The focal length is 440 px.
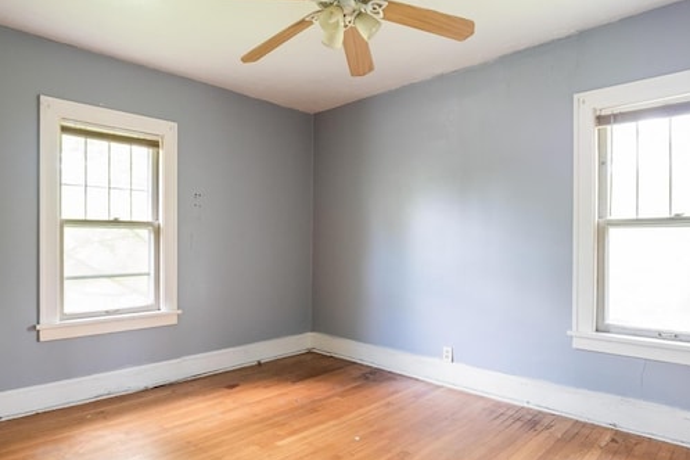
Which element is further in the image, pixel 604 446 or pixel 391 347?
pixel 391 347

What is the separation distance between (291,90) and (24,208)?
236 centimetres

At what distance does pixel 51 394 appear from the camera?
2.90m

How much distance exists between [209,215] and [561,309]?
2.92 m

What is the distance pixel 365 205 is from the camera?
433cm

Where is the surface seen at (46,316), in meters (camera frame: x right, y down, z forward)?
(-2.07, 0.60, 2.90)

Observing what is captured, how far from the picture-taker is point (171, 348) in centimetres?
358

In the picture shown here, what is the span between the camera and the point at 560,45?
10.4 feet

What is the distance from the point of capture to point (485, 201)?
3499mm

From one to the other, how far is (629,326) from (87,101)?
4.03 metres

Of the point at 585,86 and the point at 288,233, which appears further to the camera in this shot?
the point at 288,233

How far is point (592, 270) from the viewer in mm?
2982

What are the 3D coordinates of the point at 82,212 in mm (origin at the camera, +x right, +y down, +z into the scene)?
(-1946, -126, 3150)

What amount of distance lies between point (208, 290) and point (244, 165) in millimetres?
1235

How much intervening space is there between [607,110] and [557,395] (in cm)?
194

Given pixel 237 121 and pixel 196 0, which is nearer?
pixel 196 0

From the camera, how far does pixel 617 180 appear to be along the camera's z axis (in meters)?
3.01

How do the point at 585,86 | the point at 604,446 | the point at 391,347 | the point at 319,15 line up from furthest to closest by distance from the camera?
the point at 391,347, the point at 585,86, the point at 604,446, the point at 319,15

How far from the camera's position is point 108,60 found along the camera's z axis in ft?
10.8

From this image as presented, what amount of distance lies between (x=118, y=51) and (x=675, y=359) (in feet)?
13.8

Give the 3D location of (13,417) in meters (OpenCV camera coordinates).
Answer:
(-2.18, 1.23, 2.71)

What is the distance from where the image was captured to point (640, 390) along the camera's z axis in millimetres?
2772

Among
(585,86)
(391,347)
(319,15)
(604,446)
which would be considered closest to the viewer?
(319,15)
